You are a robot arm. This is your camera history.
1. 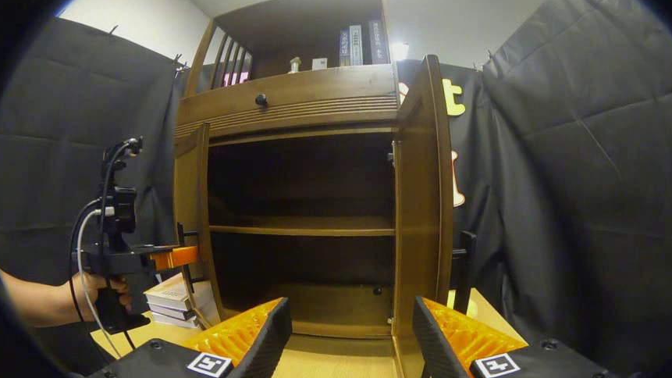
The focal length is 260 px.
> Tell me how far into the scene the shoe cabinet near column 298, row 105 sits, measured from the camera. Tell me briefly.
Roughly 50.9 cm from the viewpoint.
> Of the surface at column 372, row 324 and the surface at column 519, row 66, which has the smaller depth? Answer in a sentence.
The surface at column 372, row 324 is in front.
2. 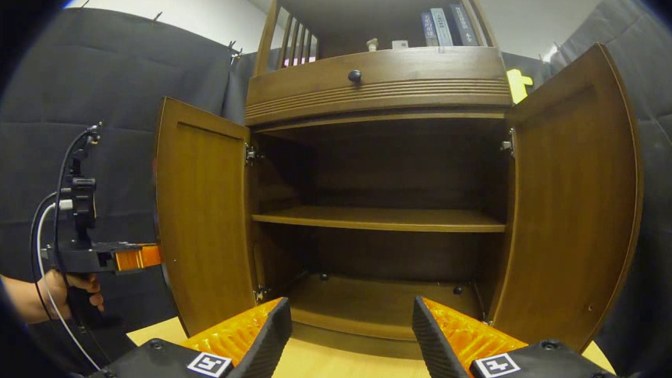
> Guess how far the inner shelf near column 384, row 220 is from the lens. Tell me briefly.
Roughly 48.1 cm.
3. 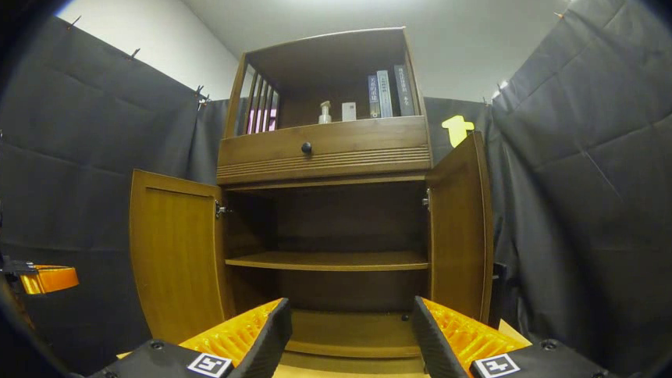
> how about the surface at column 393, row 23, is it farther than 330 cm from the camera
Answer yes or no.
No.
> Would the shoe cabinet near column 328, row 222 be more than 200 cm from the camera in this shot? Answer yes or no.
No.
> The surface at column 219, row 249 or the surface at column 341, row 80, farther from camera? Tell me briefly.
The surface at column 341, row 80, I'd say.
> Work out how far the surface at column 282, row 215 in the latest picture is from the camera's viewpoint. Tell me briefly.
98.3 cm or so.
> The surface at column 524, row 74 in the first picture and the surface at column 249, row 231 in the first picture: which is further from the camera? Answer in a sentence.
The surface at column 524, row 74 in the first picture is the farther one.
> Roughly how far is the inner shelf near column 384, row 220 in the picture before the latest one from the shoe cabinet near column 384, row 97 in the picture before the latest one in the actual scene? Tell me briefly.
roughly 26.9 cm
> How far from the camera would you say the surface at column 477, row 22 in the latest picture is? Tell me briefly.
132.0 cm, roughly.
